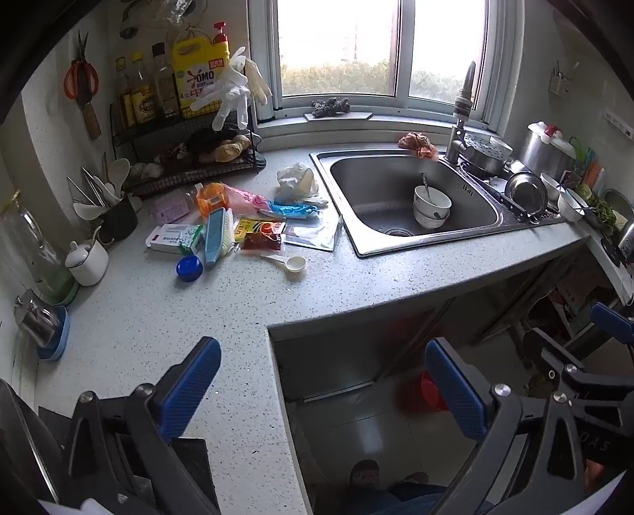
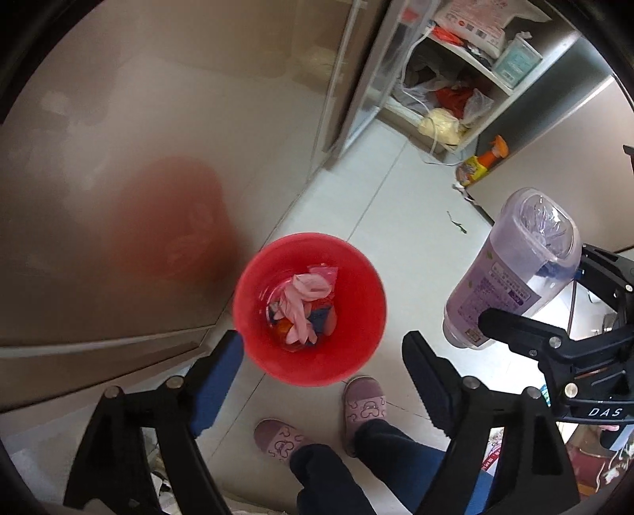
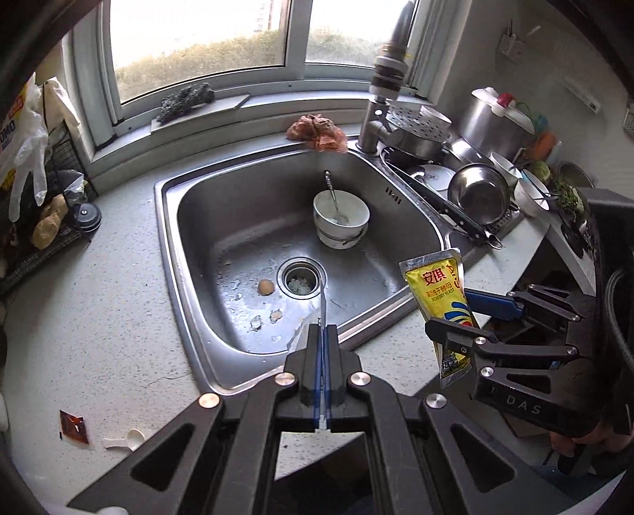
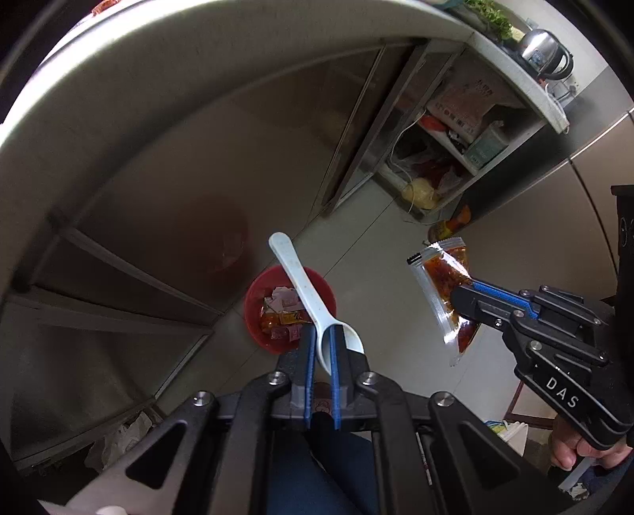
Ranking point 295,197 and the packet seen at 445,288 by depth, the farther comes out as point 295,197.
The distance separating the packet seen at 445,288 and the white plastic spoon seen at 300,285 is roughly 3.3 inches.
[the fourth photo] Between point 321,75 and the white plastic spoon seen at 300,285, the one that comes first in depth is the white plastic spoon seen at 300,285.
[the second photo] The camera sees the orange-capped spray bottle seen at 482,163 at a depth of 22.9 inches.
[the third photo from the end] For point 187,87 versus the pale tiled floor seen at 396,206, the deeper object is the pale tiled floor seen at 396,206.
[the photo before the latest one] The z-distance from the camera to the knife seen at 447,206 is 15.6 inches.
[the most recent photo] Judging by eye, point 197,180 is 7.1 inches from the camera.
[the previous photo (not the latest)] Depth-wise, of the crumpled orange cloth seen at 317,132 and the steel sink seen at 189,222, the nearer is the steel sink.
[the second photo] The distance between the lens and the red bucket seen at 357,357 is 13.1 inches.
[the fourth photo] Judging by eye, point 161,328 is 12.6 inches from the camera.
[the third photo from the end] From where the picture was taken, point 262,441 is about 17.2 inches away.
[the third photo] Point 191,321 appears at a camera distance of 9.8 inches.
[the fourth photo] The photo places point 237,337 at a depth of 27.9 inches.
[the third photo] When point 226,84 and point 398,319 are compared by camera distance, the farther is point 226,84.
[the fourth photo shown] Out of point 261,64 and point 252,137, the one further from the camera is point 252,137.
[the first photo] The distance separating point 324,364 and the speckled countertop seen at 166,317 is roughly 14.0 inches.
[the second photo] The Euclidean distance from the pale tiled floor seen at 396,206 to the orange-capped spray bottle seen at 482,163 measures 13.3 inches.
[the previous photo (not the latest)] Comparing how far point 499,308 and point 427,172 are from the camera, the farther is point 427,172.
